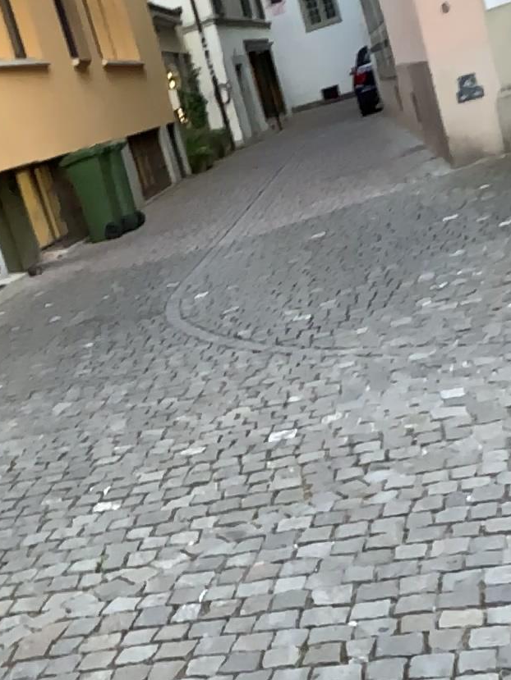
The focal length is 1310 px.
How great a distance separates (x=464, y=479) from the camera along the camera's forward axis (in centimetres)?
383

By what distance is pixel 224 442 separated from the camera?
474cm

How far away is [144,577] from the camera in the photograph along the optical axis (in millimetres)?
3671

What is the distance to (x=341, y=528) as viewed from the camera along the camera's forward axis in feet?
12.1

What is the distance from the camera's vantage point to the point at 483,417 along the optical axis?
433cm
